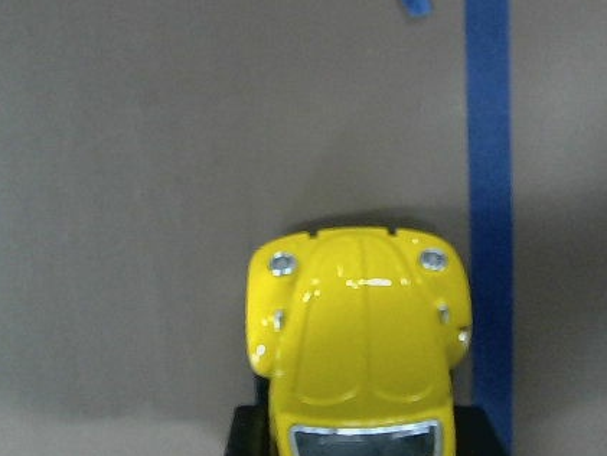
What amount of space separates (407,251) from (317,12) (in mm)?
56

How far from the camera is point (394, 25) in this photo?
14.6 cm

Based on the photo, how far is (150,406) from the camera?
0.545 feet

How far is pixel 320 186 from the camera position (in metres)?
0.154

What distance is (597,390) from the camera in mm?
171

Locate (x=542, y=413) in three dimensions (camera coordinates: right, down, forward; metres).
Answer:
(0.061, 0.047, 0.172)

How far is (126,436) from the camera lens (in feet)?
0.551

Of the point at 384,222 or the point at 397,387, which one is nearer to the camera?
the point at 397,387

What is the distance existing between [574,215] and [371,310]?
0.196ft

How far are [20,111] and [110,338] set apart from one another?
0.184ft

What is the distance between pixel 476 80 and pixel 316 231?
0.051 metres

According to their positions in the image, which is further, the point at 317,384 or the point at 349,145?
the point at 349,145

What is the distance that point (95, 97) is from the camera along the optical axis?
0.147m

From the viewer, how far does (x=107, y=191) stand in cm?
15.3

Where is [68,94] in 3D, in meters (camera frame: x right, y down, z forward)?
(-0.052, -0.029, 0.147)

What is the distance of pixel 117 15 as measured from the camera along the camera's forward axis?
143mm

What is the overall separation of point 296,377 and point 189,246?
4.4 centimetres

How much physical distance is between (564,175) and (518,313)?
0.036 meters

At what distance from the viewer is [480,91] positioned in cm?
15.0

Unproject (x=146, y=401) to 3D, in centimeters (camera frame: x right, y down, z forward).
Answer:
(-3.8, 4.2, 16.6)
